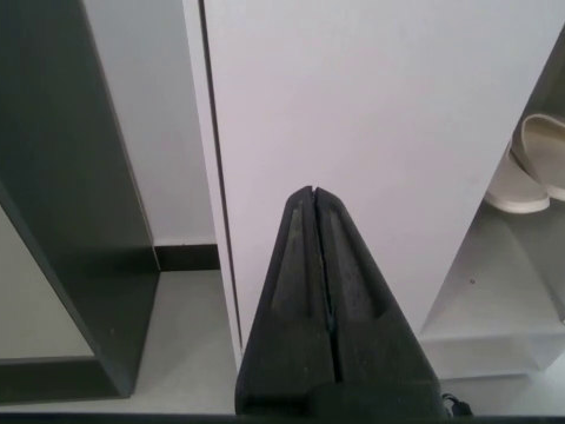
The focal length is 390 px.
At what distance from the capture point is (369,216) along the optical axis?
364 mm

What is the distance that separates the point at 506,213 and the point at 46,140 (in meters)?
0.71

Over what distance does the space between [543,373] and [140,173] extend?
2.455ft

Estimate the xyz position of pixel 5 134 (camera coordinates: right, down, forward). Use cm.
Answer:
(-23.4, -6.5, 32.2)

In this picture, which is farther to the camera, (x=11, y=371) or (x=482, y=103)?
(x=11, y=371)

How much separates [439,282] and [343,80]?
0.28 m

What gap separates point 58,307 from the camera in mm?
428

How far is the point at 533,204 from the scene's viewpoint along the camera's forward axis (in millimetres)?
404

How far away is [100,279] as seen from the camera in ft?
1.64

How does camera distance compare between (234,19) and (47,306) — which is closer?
(234,19)

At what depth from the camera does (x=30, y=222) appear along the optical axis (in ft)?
1.16

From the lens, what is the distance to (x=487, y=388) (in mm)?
615

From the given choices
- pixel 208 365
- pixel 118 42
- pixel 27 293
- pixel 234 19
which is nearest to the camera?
pixel 234 19

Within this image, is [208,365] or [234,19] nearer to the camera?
[234,19]

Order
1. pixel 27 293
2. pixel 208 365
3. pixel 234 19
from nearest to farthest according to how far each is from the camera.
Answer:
pixel 234 19 < pixel 27 293 < pixel 208 365

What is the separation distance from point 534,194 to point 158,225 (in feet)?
1.91

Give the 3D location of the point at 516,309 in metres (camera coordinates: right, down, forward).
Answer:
(0.348, 0.145, 0.564)

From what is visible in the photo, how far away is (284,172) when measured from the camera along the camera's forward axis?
32.4 cm

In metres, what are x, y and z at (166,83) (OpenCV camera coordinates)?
(-0.161, -0.179, 0.534)

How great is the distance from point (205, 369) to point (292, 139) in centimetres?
47.3

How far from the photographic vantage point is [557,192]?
1.373 ft

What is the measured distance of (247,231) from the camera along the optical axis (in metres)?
0.36

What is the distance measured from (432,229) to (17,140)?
0.40 meters
